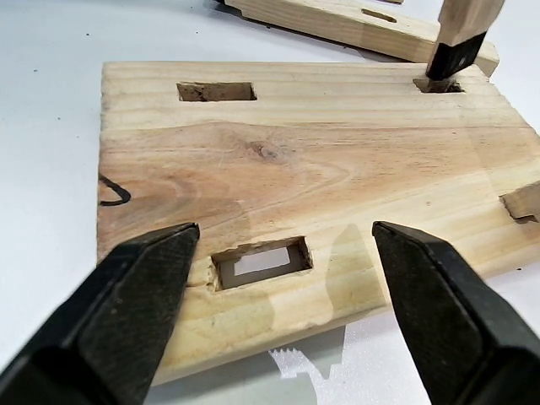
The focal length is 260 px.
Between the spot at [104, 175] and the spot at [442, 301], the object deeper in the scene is the spot at [104, 175].
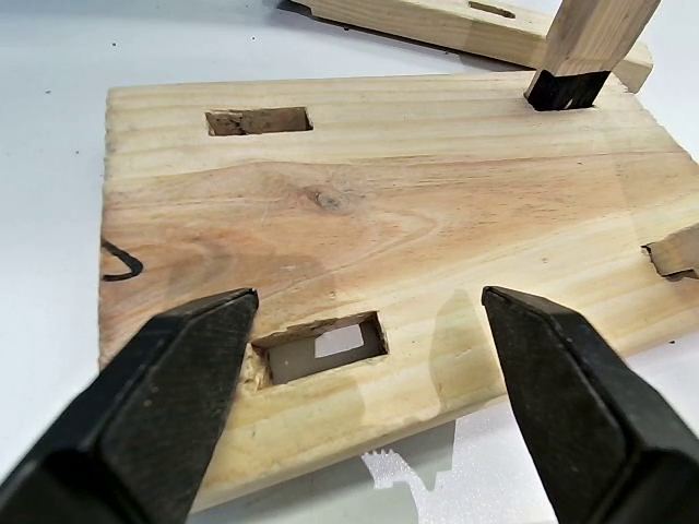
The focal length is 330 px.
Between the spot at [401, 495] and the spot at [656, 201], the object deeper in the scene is the spot at [656, 201].
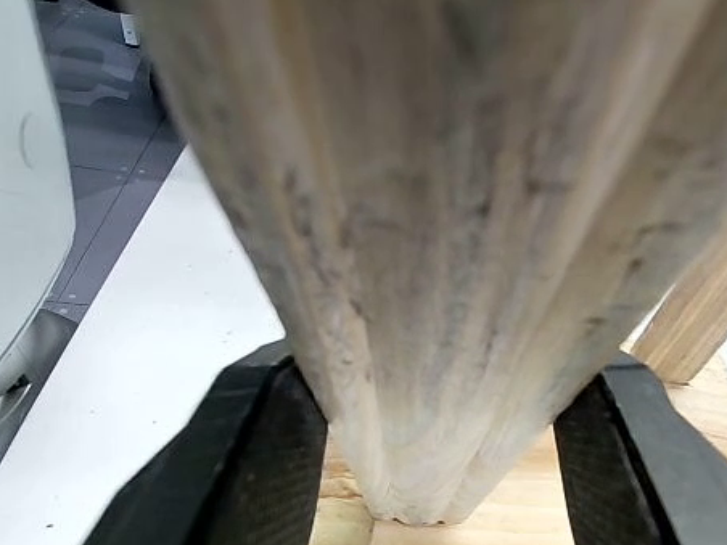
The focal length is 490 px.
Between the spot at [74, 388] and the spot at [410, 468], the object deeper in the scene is the spot at [74, 388].
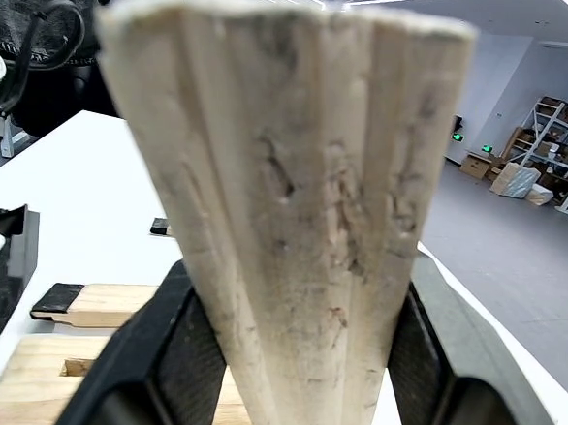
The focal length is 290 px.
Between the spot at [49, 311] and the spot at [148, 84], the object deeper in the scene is the spot at [49, 311].
